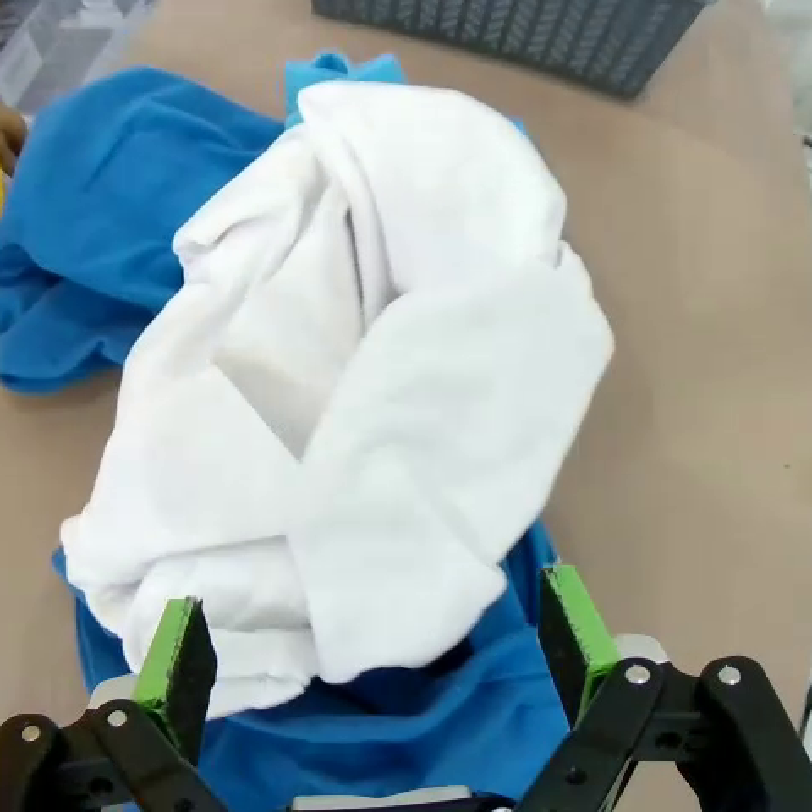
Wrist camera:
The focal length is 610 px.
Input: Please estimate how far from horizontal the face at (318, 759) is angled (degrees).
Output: 16
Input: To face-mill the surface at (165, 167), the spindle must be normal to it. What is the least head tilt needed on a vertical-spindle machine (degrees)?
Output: 16
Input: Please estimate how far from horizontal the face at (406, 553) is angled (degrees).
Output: 18
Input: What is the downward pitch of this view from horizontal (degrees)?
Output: 74
